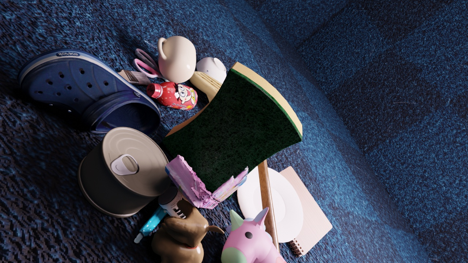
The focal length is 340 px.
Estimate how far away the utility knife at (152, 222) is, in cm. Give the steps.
Edge pixels: (163, 209), (135, 243)
Actual size across the line of sight ≈ 7.5 cm
Size in pixels = √((163 - 135)² + (243 - 209)²) = 44 px
Distance from the camera = focal length × actual size / size in pixels = 340 × 7.5 / 44 = 58.0 cm
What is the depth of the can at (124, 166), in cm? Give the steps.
Edge pixels: (155, 141), (92, 205)
Actual size across the line of sight ≈ 14.3 cm
Size in pixels = √((155 - 92)² + (205 - 141)²) = 90 px
Distance from the camera = focal length × actual size / size in pixels = 340 × 14.3 / 90 = 54.0 cm
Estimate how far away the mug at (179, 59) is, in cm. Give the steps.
Edge pixels: (176, 35), (176, 83)
Actual size across the line of sight ≈ 12.4 cm
Size in pixels = 83 - 35 = 48 px
Distance from the camera = focal length × actual size / size in pixels = 340 × 12.4 / 48 = 87.8 cm
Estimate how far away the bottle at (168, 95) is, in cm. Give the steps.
Edge pixels: (146, 88), (197, 100)
Actual size across the line of sight ≈ 12.7 cm
Size in pixels = √((197 - 146)² + (100 - 88)²) = 52 px
Distance from the camera = focal length × actual size / size in pixels = 340 × 12.7 / 52 = 83.0 cm
